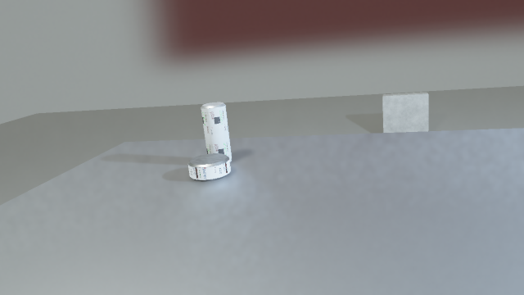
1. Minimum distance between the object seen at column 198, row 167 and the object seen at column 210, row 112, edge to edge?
1.1 cm
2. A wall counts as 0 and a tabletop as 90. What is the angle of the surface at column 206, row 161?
89 degrees
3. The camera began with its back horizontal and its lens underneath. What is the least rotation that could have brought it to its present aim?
75 degrees
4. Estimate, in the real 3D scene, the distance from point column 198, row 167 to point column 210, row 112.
13.1 cm
